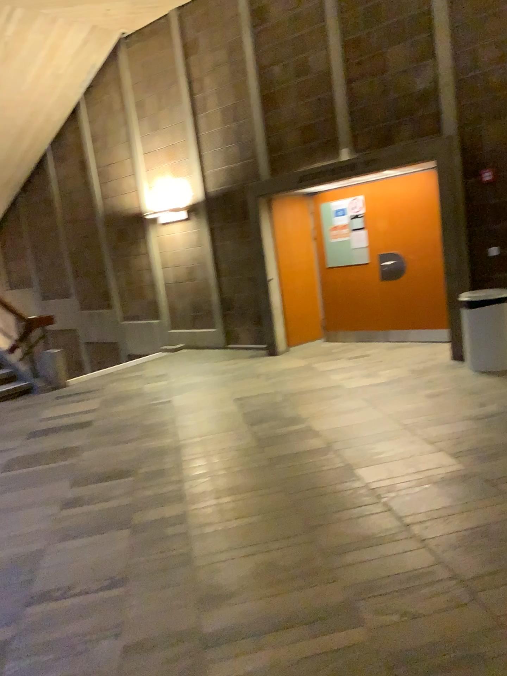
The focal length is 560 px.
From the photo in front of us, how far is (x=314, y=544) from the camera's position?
270 cm

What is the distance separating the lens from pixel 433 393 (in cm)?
488

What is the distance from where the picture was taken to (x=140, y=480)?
3756 millimetres

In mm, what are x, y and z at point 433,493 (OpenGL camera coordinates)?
(985, -890, -3057)

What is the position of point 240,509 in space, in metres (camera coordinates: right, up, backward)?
(-0.07, -1.01, -3.16)

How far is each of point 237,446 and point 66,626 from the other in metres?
2.01

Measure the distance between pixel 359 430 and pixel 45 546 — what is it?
2287mm

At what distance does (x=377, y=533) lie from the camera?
2.73 m

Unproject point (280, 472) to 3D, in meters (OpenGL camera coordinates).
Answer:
(0.18, -0.91, -3.60)

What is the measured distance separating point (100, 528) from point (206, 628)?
3.85 feet

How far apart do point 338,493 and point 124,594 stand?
4.26ft

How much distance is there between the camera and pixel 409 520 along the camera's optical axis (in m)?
2.81

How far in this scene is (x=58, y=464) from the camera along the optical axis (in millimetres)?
4250

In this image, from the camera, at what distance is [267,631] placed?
213 centimetres

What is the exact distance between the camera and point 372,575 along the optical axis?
2393 mm

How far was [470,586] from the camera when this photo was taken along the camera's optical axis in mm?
2246
